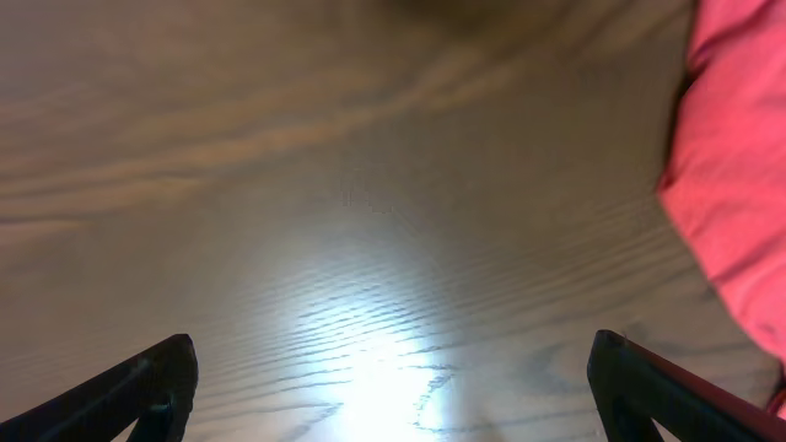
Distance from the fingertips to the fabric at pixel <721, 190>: twenty-seven centimetres.
